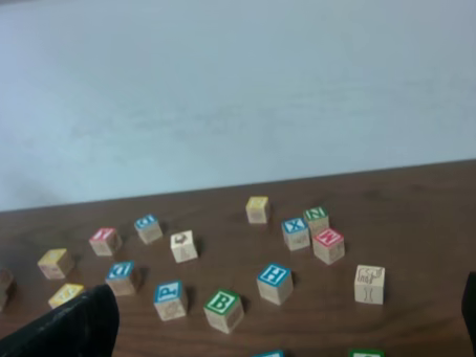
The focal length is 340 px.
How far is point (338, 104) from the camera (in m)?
0.572
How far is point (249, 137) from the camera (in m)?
0.606
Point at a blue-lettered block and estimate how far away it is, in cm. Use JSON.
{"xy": [275, 277], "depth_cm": 38.9}
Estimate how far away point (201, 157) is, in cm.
62.7
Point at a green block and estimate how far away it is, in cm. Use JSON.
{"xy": [225, 298], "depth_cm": 37.3}
